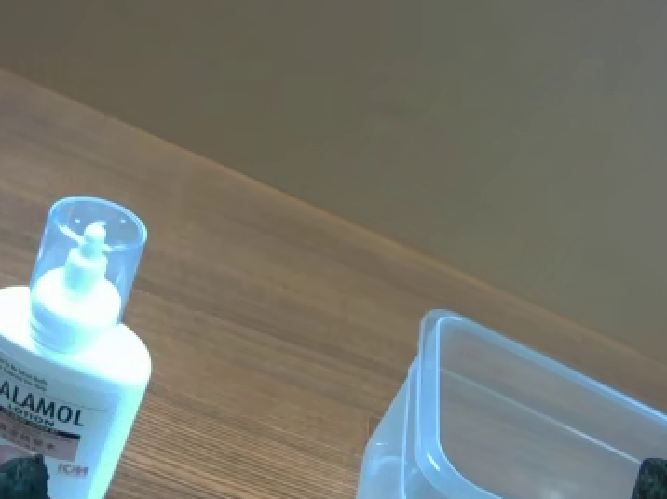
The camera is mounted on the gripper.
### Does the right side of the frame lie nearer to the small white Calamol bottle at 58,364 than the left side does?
no

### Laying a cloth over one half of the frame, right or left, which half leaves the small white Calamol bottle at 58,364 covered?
left

